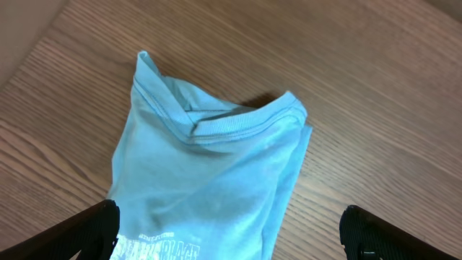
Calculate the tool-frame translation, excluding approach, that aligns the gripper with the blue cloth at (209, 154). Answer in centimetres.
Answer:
2.0 left, then 4.5 down
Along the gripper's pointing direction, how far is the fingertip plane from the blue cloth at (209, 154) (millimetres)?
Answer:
117
